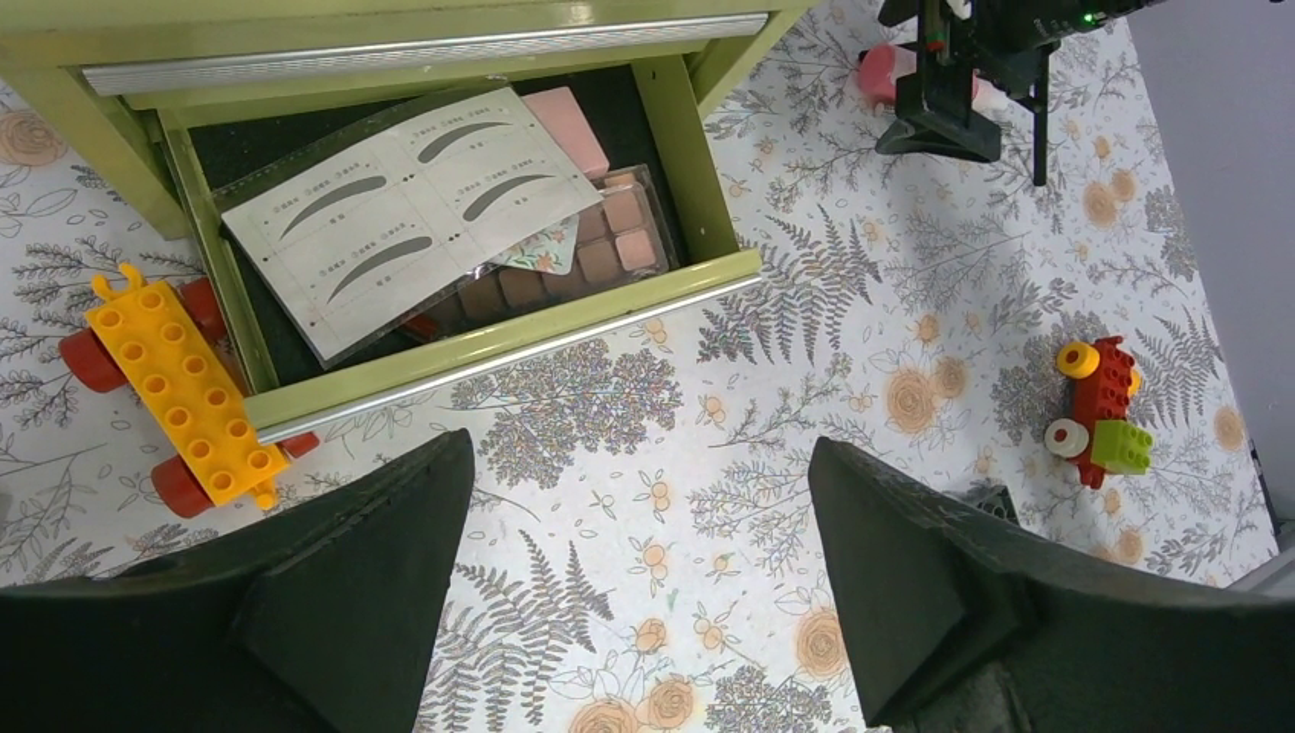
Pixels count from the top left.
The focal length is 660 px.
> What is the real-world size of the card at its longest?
About 0.150 m, I think.
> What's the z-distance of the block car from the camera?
0.273 m or so.
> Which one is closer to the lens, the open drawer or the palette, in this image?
The open drawer.
